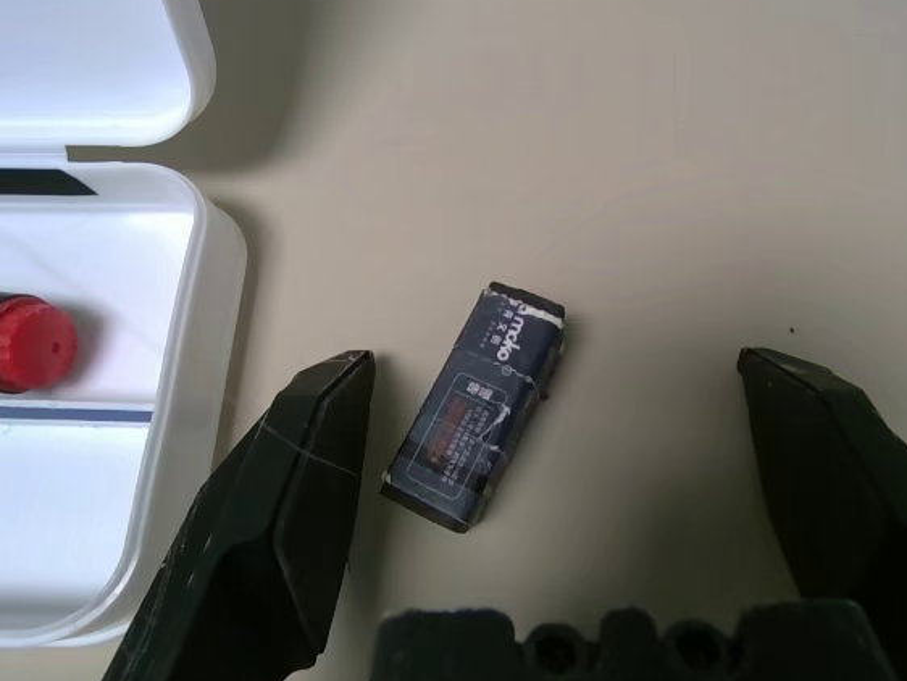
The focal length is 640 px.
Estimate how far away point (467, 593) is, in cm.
11.0
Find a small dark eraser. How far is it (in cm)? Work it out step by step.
Pixel: (480, 407)
Endpoints: (423, 515), (540, 296)
Size in pixels = √((540 - 423)² + (515 - 296)²) = 248 px
Physical size ≈ 4.2 cm
Distance = focal length · physical size / size in pixels = 640 · 4.2 / 248 = 10.8 cm
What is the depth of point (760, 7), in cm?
14.8
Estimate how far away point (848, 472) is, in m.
0.085
